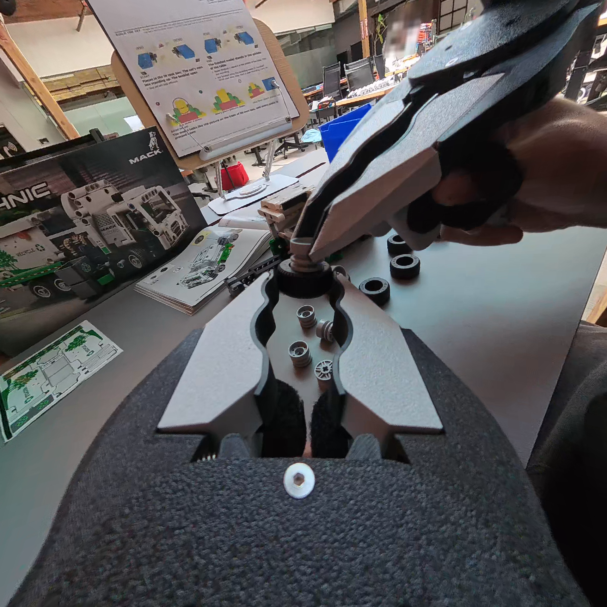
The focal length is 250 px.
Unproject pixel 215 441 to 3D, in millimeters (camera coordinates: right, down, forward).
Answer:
(-22, 34, 63)

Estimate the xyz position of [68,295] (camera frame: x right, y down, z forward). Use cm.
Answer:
(-35.0, -1.2, 38.0)

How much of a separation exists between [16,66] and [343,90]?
5.304m

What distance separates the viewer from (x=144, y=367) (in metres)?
0.268

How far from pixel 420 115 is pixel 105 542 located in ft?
0.552

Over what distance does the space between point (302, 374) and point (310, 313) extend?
0.194 ft

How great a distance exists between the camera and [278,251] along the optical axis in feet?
1.159

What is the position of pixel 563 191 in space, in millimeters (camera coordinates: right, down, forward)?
(136, -59, 134)

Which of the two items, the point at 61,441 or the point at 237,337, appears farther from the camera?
the point at 61,441

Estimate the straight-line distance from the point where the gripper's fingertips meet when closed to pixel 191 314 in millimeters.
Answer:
221

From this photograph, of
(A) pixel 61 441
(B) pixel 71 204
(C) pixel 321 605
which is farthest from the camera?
(B) pixel 71 204

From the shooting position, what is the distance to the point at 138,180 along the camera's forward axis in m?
0.406

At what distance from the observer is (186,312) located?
324 mm

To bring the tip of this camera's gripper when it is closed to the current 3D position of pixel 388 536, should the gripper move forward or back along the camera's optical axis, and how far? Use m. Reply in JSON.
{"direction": "back", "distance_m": 0.110}

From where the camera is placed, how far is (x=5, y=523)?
18.2 centimetres

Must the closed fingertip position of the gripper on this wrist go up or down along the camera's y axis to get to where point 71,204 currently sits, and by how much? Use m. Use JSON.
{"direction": "up", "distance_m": 0.124}

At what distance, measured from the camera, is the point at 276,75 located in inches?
21.78

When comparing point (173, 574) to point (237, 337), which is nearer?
point (173, 574)

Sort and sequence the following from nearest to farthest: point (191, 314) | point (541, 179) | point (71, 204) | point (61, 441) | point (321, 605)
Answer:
1. point (321, 605)
2. point (541, 179)
3. point (61, 441)
4. point (191, 314)
5. point (71, 204)

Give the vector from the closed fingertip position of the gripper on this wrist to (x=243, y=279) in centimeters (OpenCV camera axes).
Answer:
(-7.3, -1.5, 15.8)

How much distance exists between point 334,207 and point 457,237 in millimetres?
120

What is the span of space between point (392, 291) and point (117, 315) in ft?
1.228

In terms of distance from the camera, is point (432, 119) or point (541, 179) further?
point (541, 179)

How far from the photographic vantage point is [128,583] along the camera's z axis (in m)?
0.038

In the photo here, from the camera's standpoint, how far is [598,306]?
2.830 ft

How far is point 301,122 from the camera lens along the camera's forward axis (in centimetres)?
57.3

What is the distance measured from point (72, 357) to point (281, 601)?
1.315ft
